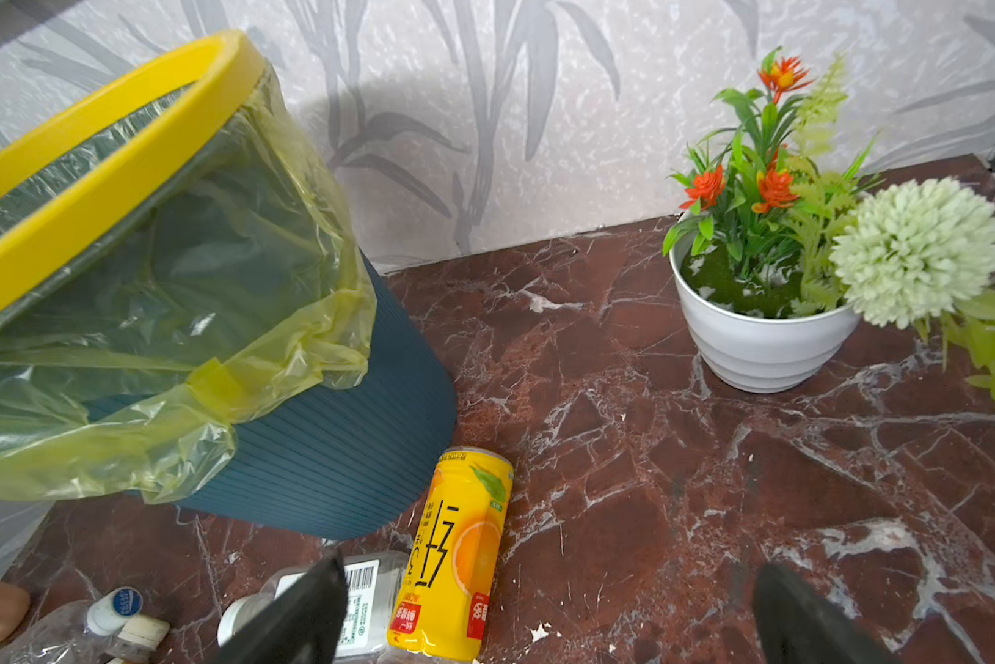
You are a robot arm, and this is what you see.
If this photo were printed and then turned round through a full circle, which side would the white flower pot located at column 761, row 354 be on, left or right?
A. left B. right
B
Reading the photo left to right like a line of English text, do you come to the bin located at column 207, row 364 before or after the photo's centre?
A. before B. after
A
